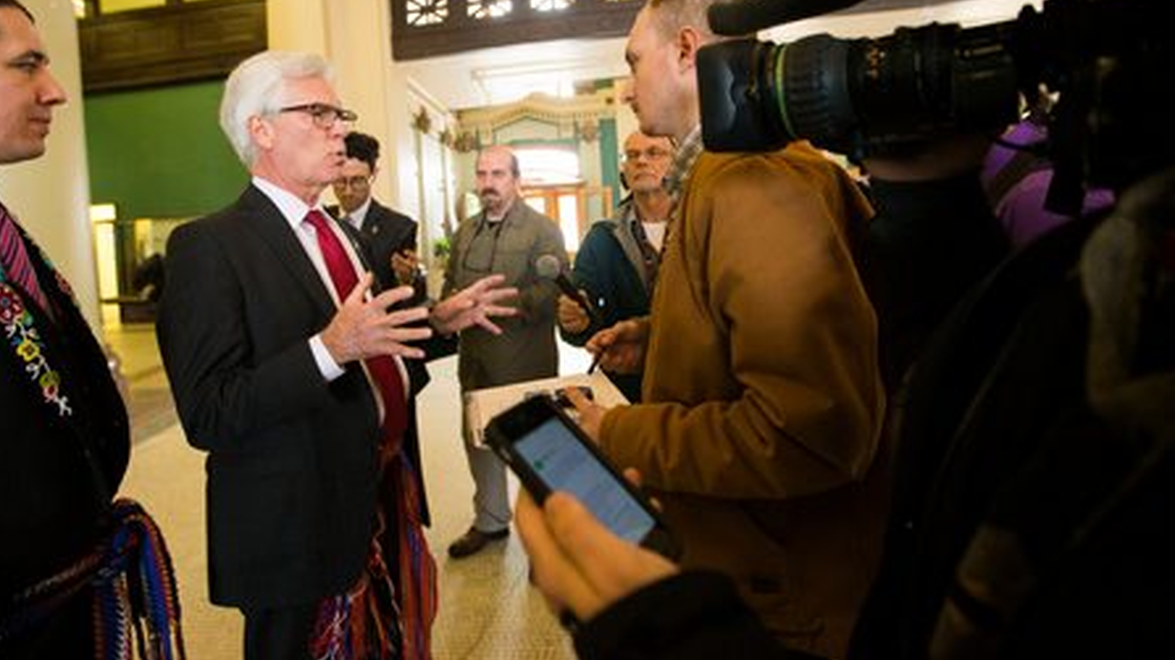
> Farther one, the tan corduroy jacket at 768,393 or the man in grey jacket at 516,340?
man in grey jacket
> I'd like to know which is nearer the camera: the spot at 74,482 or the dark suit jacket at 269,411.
spot at 74,482
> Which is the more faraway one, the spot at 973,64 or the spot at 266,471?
spot at 266,471
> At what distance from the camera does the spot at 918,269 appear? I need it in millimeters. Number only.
949
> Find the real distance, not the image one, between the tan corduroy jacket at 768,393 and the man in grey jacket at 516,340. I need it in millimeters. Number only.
2014
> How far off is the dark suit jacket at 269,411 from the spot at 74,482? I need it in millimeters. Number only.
296
